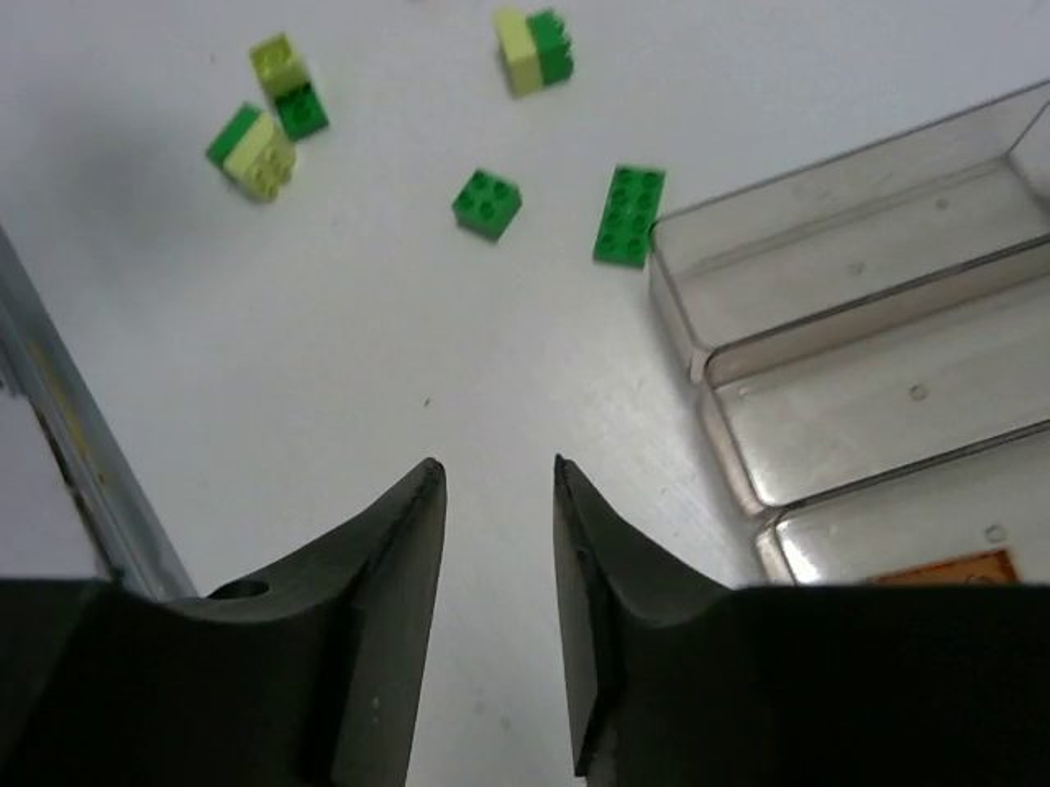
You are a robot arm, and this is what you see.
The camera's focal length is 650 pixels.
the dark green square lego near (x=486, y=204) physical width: 3.4 centimeters
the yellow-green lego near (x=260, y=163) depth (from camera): 43.0 centimeters
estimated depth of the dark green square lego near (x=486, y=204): 39.8 centimeters
